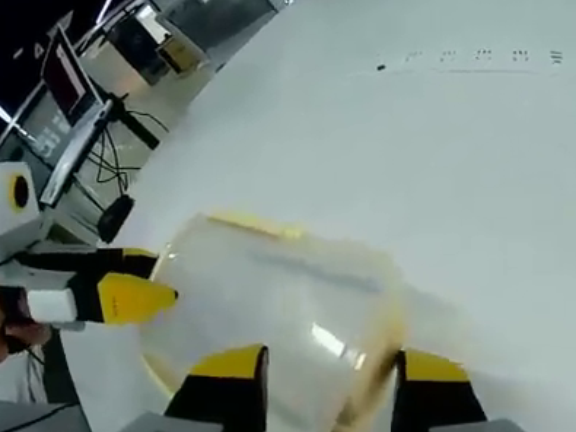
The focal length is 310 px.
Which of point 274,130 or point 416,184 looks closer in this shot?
point 416,184

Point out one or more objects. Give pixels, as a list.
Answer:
- container (277,310)

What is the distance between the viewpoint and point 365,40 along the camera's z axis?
0.390m

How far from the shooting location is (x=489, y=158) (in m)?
0.190

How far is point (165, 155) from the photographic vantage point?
1.840 feet

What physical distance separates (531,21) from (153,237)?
0.576 m

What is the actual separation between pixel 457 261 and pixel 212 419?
0.541 ft

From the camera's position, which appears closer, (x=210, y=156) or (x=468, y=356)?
(x=468, y=356)

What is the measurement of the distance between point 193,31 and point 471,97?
1.154 metres

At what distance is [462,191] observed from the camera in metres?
0.191

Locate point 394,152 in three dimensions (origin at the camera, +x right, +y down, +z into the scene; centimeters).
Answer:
(9.0, -5.4, 24.6)

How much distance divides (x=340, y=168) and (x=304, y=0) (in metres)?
0.735

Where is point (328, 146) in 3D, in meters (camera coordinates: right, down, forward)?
(0.040, -0.069, 0.299)

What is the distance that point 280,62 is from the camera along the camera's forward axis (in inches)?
19.95

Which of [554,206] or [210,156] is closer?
[554,206]

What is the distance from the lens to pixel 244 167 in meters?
0.366

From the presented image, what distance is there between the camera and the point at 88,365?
0.356m

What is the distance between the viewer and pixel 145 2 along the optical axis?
3791 millimetres
